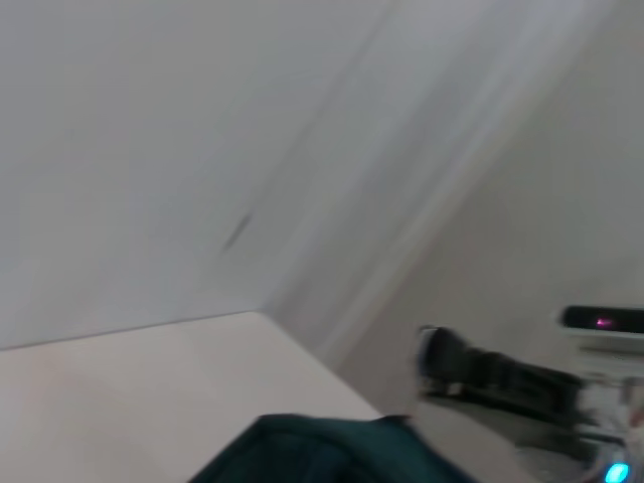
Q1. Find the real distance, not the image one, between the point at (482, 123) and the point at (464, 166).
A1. 15.3 centimeters

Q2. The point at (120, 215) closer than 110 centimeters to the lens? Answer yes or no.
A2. yes

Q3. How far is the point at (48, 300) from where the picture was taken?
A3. 46.2 centimeters

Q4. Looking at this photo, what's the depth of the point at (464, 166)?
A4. 137.0 centimeters

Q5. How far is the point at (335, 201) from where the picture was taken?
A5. 83.2 centimeters

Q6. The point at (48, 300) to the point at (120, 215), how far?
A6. 8.2 centimeters

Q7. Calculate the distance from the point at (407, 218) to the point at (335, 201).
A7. 44.9 centimeters

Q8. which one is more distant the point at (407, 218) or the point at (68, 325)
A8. the point at (407, 218)

